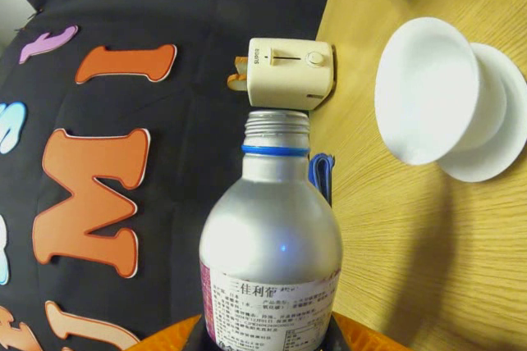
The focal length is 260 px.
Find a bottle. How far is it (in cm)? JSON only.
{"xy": [272, 243], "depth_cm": 8.7}
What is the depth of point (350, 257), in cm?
35.0
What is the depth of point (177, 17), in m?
0.548
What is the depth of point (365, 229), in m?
0.310
